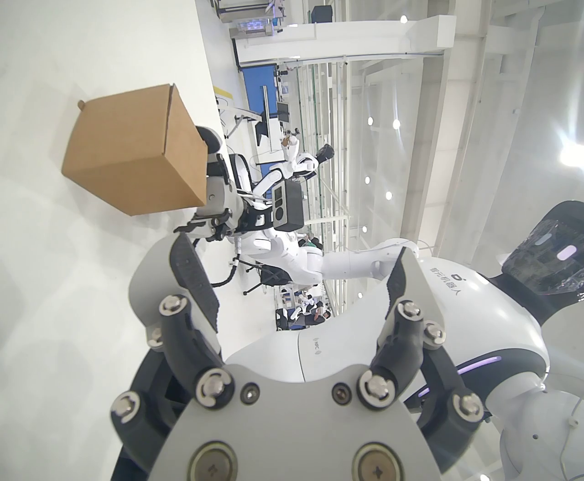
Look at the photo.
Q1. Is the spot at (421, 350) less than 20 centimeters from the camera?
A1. Yes.

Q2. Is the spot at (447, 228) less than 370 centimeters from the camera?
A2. No.

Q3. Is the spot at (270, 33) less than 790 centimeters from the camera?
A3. Yes.

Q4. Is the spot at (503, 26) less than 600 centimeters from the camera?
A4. Yes.

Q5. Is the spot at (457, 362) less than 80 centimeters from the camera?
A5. Yes.

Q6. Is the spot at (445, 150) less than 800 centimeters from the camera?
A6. Yes.

